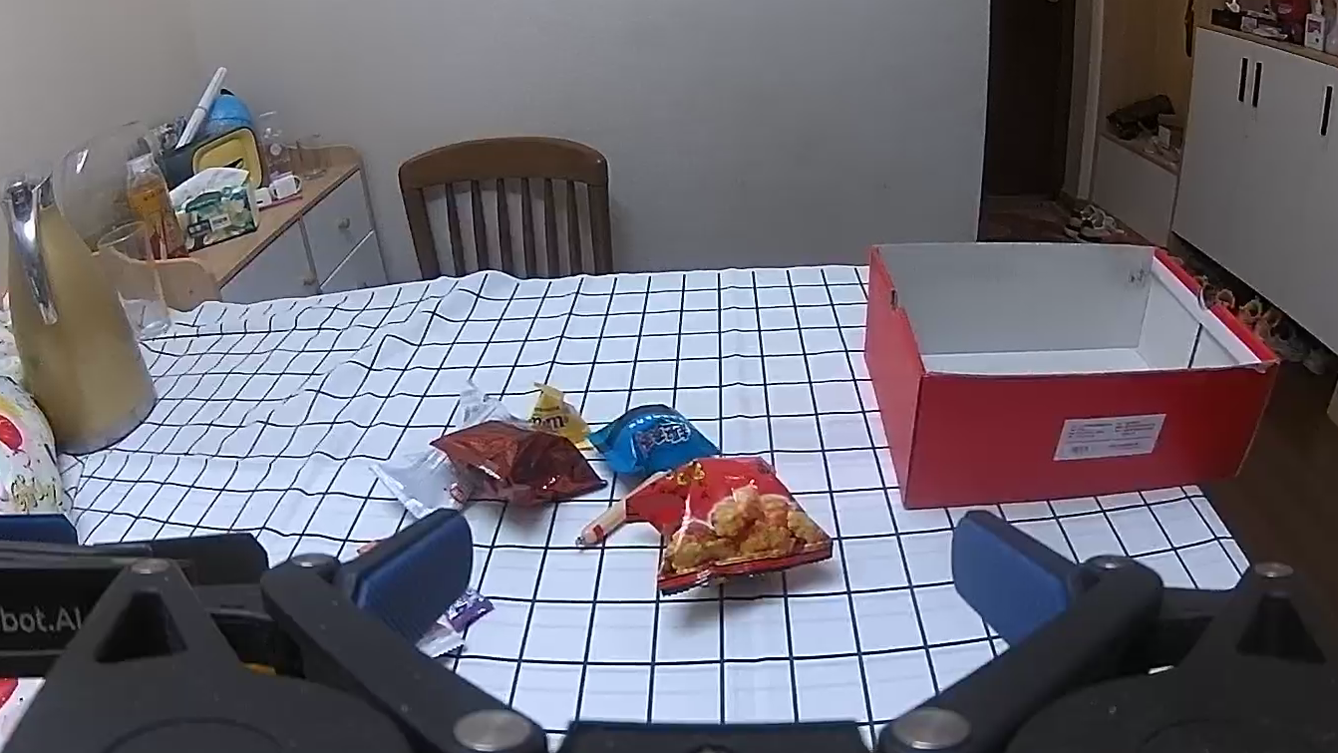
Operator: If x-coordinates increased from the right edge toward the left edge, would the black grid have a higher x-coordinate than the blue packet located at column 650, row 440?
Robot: Yes.
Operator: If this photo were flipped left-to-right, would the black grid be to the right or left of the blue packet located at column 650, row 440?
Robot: Right.
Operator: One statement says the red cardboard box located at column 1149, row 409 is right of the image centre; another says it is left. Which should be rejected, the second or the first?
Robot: The second.
